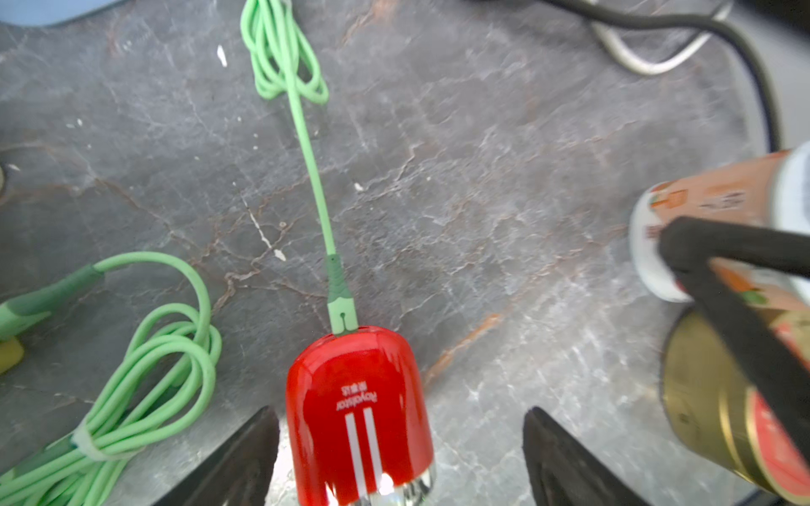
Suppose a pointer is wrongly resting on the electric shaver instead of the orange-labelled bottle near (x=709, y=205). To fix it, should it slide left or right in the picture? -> right
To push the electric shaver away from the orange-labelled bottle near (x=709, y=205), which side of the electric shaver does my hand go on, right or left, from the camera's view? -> right
